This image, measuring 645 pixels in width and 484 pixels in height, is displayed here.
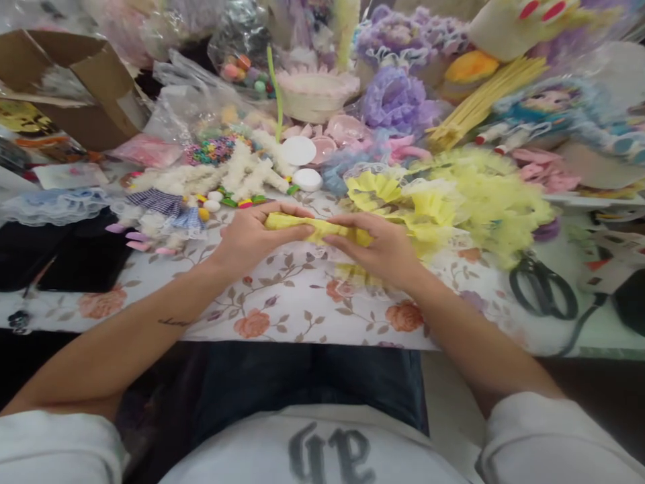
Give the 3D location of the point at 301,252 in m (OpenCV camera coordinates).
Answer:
(-0.029, 0.019, 0.296)

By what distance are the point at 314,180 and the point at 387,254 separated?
0.224 meters

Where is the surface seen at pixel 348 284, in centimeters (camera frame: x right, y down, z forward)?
(3.3, 7.4, 27.8)

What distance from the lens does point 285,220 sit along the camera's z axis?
219 mm

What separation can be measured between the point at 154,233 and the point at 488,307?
46.7 centimetres

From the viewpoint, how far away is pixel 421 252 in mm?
326

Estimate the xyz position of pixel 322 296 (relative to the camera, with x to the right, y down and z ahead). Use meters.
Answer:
(0.000, 0.091, 0.268)

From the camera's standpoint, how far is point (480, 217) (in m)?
0.316

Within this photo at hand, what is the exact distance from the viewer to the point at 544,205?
12.33 inches

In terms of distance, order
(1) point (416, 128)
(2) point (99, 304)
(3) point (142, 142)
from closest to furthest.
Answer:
(2) point (99, 304), (3) point (142, 142), (1) point (416, 128)

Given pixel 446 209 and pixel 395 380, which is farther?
pixel 395 380

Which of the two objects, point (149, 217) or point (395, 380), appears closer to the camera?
point (149, 217)

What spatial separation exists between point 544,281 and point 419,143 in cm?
34.7

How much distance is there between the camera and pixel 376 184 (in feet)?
1.011

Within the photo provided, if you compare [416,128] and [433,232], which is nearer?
[433,232]

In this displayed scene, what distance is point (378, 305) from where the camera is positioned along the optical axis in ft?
0.895

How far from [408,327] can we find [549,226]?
33.0 centimetres

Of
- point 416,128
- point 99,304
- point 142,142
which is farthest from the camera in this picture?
point 416,128

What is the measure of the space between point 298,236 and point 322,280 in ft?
0.319

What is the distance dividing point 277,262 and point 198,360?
14.66 inches

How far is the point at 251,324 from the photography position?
9.56 inches

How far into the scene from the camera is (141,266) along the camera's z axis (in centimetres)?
25.5

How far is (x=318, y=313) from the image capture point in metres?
0.257
